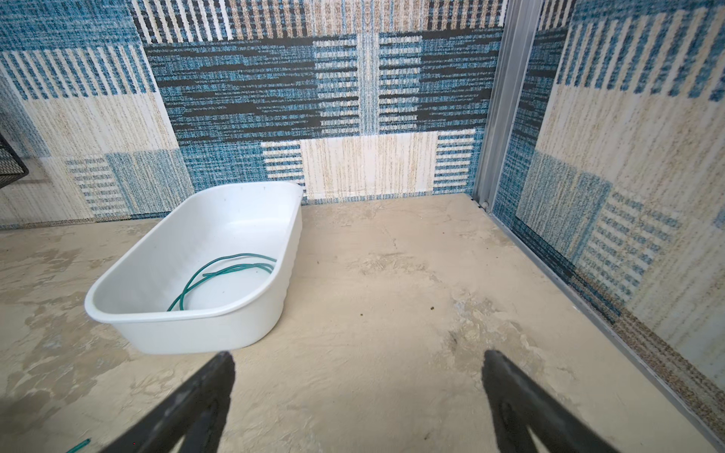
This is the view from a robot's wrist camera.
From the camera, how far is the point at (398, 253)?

roughly 351 mm

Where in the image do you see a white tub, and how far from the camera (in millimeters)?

(219, 333), 214 mm

